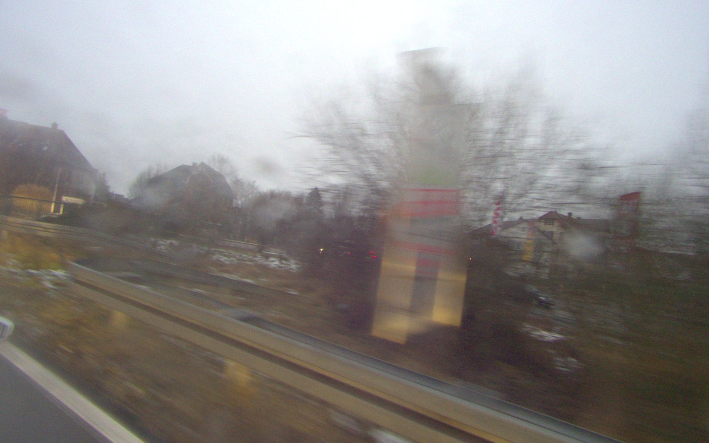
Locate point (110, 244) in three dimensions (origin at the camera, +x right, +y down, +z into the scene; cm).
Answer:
(-653, 33, 968)

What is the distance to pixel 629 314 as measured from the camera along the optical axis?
309 cm

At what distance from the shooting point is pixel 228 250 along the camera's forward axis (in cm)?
2156

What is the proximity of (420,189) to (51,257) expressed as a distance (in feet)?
28.2

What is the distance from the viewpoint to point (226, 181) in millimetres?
24511

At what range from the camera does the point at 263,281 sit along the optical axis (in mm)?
11558

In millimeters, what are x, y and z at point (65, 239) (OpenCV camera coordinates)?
(-6908, 176, 8671)

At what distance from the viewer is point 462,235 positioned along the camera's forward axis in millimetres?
3617

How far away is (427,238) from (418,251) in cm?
43

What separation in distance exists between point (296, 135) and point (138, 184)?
3796cm

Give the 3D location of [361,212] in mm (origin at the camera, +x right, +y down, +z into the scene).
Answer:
(108, -353, 6993)

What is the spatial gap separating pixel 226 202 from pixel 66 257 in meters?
17.0

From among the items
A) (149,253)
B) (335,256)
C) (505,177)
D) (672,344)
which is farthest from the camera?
(149,253)

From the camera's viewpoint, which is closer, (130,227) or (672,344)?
(672,344)

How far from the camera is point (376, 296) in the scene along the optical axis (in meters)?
7.25

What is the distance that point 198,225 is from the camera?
939 inches

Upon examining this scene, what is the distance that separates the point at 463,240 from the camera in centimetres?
359

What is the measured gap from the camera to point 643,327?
3.09 m

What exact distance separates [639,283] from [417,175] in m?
1.95

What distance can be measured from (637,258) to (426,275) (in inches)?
73.0

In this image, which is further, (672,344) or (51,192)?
(51,192)

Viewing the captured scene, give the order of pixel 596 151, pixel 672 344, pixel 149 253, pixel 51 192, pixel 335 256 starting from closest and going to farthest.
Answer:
pixel 672 344, pixel 596 151, pixel 335 256, pixel 149 253, pixel 51 192

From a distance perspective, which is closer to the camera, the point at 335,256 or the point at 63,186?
the point at 335,256
